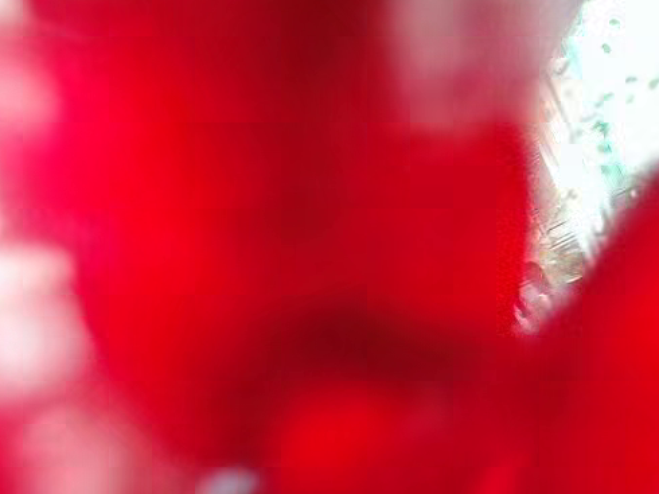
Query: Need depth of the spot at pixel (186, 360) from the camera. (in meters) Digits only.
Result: 0.069
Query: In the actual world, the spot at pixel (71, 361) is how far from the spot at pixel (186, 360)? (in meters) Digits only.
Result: 0.017
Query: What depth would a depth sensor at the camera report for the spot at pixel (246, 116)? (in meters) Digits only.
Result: 0.079
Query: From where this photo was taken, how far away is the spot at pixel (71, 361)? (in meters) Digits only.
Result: 0.067
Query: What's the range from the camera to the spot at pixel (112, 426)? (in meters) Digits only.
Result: 0.062
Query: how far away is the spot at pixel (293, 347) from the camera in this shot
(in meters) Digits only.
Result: 0.077
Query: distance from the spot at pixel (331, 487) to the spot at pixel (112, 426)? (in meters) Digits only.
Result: 0.035
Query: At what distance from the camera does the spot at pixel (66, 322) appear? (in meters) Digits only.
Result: 0.069
